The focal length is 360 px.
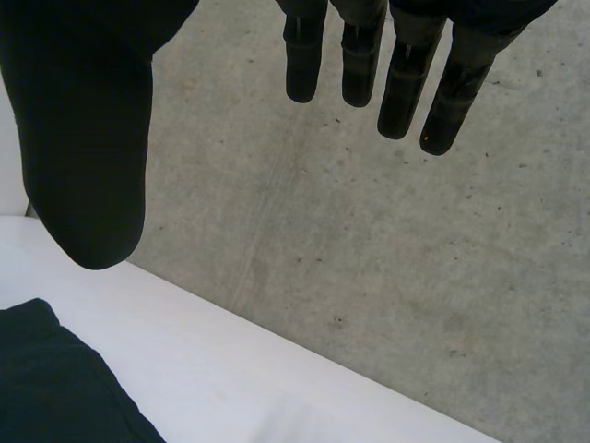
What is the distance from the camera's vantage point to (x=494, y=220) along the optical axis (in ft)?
2.01

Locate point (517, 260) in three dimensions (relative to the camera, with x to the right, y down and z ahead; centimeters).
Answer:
(37.8, 7.1, 60.3)

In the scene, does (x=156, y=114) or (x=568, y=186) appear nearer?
(x=568, y=186)

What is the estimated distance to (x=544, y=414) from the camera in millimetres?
595

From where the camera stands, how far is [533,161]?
23.40 inches

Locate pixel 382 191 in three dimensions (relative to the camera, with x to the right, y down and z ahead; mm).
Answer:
(164, -49, 662)

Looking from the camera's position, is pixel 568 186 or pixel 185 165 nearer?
pixel 568 186

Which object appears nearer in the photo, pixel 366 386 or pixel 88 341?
pixel 88 341

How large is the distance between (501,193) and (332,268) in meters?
0.32

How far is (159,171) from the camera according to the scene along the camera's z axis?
78.7 cm

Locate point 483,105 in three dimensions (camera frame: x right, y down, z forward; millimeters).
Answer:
(326, -192, 614)

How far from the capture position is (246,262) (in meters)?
0.73

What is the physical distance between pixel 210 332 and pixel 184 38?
1.981ft

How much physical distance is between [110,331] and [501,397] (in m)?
0.64

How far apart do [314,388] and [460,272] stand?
12.37 inches

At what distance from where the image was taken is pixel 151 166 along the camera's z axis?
2.603 ft

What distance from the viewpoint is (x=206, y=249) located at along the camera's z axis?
75.8 centimetres

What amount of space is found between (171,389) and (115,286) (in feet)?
0.97

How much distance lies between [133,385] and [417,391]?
0.48 m

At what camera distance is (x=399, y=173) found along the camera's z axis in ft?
2.14

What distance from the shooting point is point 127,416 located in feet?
1.17
